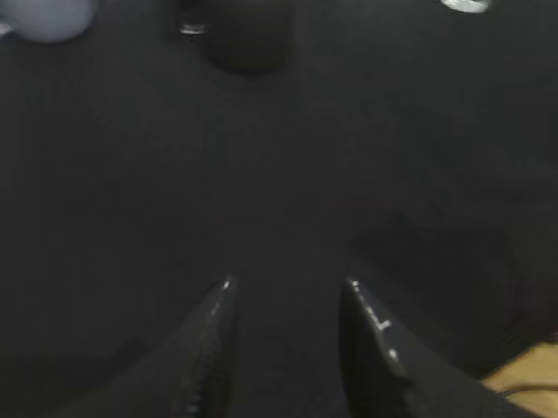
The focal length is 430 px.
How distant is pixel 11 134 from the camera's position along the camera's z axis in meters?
0.347

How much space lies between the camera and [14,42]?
1.349 ft

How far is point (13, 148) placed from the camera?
33.8 centimetres

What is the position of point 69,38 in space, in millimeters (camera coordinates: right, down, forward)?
(-201, -150, 415)

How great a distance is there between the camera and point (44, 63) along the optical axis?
1.306 ft

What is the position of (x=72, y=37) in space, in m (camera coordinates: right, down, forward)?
(-0.198, -0.151, 0.416)

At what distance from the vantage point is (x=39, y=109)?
36.5 cm

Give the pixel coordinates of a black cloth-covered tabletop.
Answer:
(288, 174)

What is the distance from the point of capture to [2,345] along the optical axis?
25.3 cm

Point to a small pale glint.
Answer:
(193,29)

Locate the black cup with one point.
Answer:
(246, 39)

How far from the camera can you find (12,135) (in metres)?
0.346

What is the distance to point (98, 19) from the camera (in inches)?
16.80
